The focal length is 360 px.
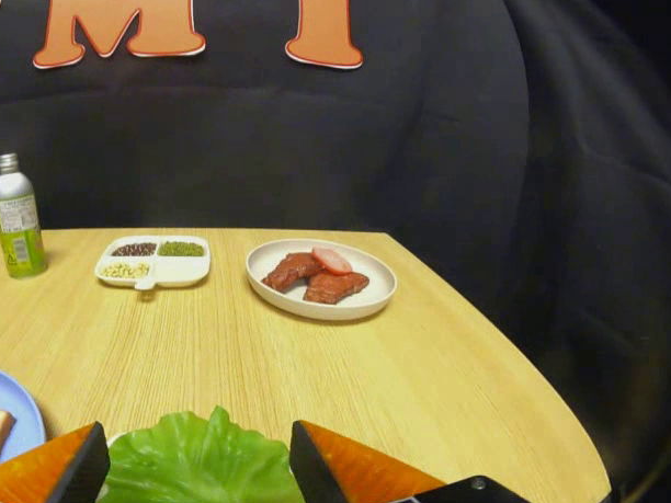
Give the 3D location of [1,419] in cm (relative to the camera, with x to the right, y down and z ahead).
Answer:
(-22.6, 14.0, 14.4)

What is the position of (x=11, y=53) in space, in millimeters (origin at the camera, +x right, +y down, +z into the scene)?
(-627, -562, 430)

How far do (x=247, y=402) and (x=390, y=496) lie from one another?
21.7cm

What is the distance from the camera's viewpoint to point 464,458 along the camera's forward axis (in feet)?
0.793

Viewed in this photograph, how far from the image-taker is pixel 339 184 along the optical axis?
78.7 cm

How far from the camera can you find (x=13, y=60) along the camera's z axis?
44.3 cm

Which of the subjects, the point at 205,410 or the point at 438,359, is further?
the point at 438,359

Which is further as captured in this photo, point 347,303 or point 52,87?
point 52,87

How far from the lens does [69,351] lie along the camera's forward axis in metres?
0.268

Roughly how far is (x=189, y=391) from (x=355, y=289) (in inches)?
11.20

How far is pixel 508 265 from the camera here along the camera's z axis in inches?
36.21

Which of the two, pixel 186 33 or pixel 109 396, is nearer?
pixel 109 396

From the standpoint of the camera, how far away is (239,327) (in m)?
0.380

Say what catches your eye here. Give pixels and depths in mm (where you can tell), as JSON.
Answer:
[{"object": "green lettuce leaf", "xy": [202, 491]}, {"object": "wooden table", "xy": [423, 380], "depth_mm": 341}, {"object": "green bottle", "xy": [19, 218], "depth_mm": 343}]

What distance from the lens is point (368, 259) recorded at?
0.566 metres

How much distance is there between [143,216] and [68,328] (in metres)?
0.447

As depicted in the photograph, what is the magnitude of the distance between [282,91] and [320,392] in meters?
0.638

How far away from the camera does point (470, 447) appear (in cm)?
25.6
